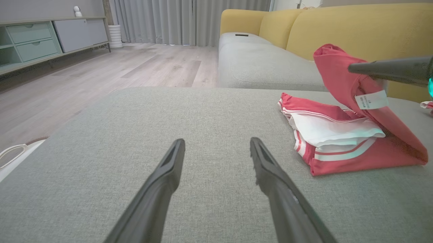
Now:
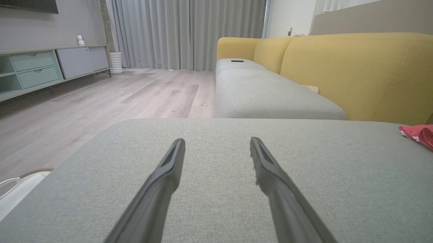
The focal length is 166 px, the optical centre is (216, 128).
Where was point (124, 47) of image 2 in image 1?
[123, 19]
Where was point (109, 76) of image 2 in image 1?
[108, 51]
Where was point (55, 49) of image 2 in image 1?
[52, 20]
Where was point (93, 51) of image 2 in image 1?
[91, 23]
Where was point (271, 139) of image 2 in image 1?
[272, 105]
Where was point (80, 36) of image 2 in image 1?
[76, 7]
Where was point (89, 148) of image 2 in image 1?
[91, 111]
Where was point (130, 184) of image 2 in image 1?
[131, 140]
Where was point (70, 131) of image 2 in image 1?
[72, 104]
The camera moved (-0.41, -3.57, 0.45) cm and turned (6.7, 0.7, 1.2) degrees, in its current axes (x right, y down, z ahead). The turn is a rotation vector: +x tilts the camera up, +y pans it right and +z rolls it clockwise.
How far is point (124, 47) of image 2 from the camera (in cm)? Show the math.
In image 1: (123, 19)
Lens distortion: small
With the camera's turn undone = (123, 19) rotated by (-6.7, -0.7, -1.2) degrees = (125, 46)
Shift in x = 125 - 124 = 1 px, too small to triangulate
Depth by eye ≈ 352.0 cm
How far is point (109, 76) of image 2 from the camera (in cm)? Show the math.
In image 1: (108, 51)
Lens distortion: small
With the camera's turn undone = (108, 51) rotated by (-6.7, -0.7, -1.2) degrees = (109, 75)
Shift in y = 75 - 76 = -1 px, too small to triangulate
Depth by eye ≈ 283.6 cm
